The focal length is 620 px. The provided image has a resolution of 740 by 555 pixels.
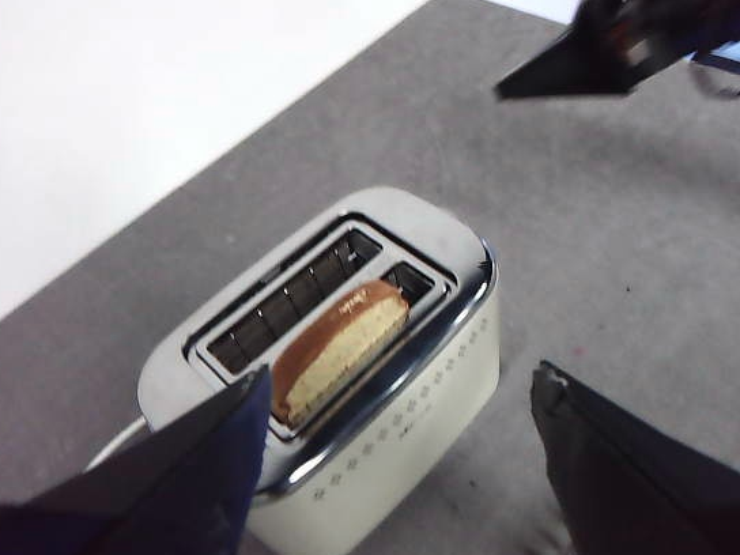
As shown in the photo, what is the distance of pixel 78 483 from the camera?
8.7cm

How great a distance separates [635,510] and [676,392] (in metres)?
0.513

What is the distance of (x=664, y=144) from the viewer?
0.723 m

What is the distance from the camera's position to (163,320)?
2.289 feet

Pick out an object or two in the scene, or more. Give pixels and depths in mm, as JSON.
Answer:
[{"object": "bread", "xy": [339, 347], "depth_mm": 377}, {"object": "toaster", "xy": [365, 449], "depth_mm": 403}]

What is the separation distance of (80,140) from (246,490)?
2.250 feet

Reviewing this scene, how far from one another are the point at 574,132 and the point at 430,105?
20.1cm

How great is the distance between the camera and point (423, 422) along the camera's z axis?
17.78 inches

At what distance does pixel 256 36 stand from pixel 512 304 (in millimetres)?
479

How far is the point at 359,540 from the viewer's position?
49.5 cm

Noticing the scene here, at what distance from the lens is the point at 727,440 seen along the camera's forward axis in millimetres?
507

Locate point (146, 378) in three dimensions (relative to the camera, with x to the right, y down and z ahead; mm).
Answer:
(-153, 69, 436)

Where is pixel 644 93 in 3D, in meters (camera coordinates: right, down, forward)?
(0.357, -0.240, 0.784)

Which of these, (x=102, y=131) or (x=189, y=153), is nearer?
(x=102, y=131)

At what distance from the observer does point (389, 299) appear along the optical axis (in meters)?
0.397

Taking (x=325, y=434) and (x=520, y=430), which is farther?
(x=520, y=430)

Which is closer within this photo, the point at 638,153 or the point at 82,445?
the point at 82,445

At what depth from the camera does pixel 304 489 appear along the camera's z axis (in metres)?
0.376
